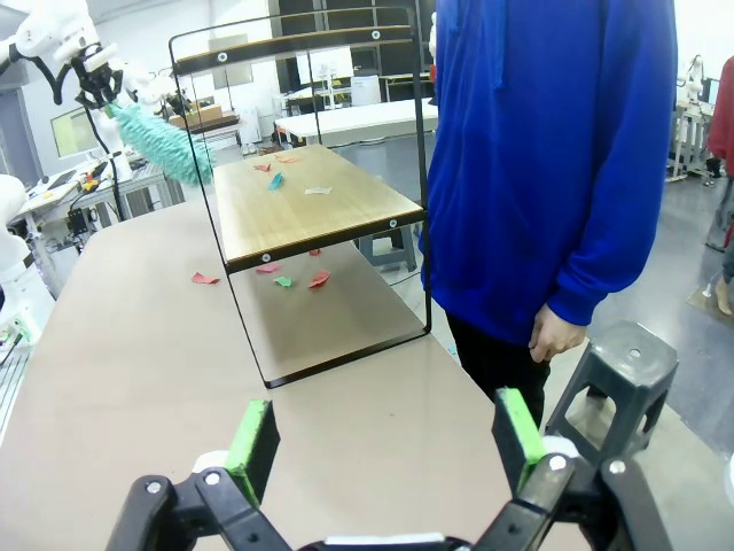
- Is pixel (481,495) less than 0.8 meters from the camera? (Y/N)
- Y.
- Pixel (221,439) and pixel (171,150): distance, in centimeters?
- 56.2 centimeters.
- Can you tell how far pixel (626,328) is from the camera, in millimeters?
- 1031 millimeters.
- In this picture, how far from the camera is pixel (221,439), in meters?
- 0.383 meters.
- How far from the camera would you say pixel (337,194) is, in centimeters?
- 47.2 centimeters.
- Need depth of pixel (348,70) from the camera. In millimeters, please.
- 5307 millimeters.
